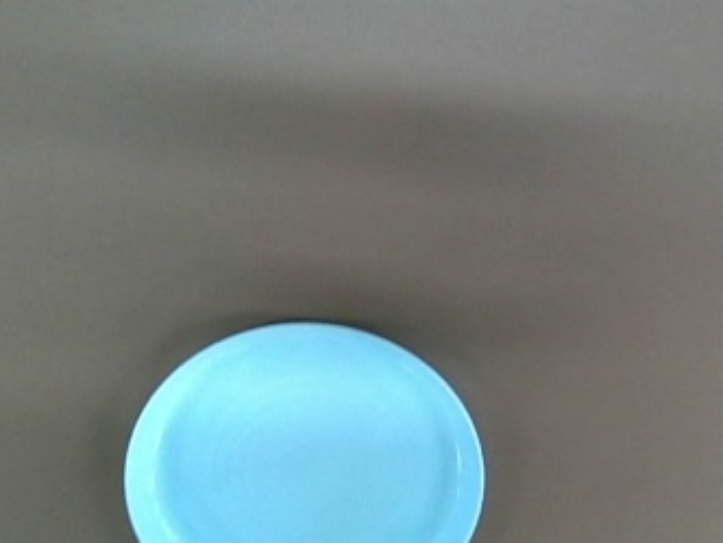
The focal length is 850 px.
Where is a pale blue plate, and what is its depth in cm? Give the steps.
Position in the image: (308, 465)
Opposite edges: (125, 478), (482, 478)
Apparent size = 482 - 125 = 357 px
Actual size ~ 18.6 cm
Depth = focal length * actual size / apparent size = 850 * 18.6 / 357 = 44.3 cm
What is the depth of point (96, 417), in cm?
43.3
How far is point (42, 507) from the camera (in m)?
0.445
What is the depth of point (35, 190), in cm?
39.6
